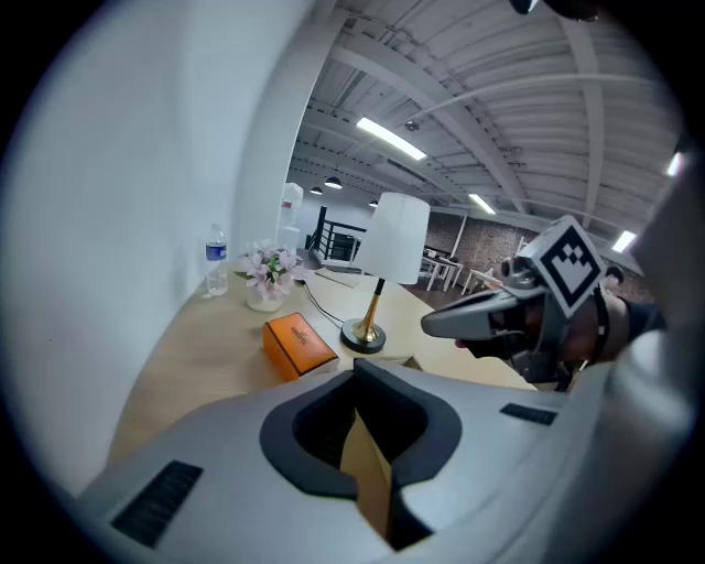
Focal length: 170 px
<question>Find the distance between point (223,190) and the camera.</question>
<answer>21.4 in</answer>
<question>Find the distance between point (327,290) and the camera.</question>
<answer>27.5 in</answer>
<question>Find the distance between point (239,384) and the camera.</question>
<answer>9.0 in</answer>
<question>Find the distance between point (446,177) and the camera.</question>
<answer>146.4 in</answer>
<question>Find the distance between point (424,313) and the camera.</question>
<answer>28.1 in</answer>
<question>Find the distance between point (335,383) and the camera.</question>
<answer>3.2 in</answer>
